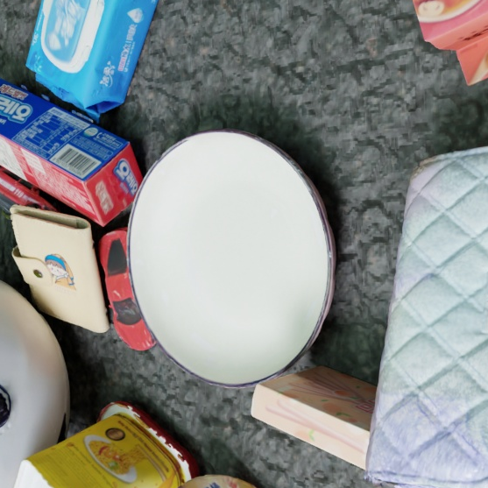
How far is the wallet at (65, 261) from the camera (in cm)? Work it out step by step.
Edge pixels: (12, 206), (108, 330)
Actual size ~ 13.6 cm
Apparent size = sqrt((108 - 12)**2 + (330 - 206)**2) = 157 px
Focal length ~ 800 px
Depth = focal length * actual size / apparent size = 800 * 13.6 / 157 = 69.3 cm
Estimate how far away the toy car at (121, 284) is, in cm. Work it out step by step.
Edge pixels: (108, 232), (139, 350)
Actual size ~ 10.4 cm
Apparent size = sqrt((139 - 108)**2 + (350 - 232)**2) = 122 px
Depth = focal length * actual size / apparent size = 800 * 10.4 / 122 = 68.2 cm
